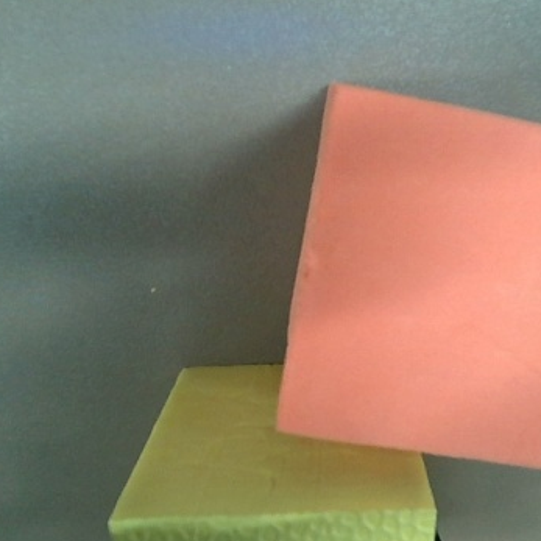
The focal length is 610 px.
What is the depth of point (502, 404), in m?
0.103
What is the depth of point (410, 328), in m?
0.098
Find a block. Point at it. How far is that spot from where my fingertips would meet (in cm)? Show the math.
Where the fingertips would meet: at (291, 524), depth ≈ 16.4 cm
Block: at (491, 259), depth ≈ 9.4 cm
Forward = object depth − fingertip depth = 9.4 − 16.4 = -7.0 cm
Right of the fingertips ≈ 3.6 cm
Down from the fingertips ≈ -6.7 cm
Distance = √(forward² + right² + down²) = √((-7.0)² + 3.6² + (-6.7)²) = 10.3 cm
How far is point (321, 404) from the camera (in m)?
0.103
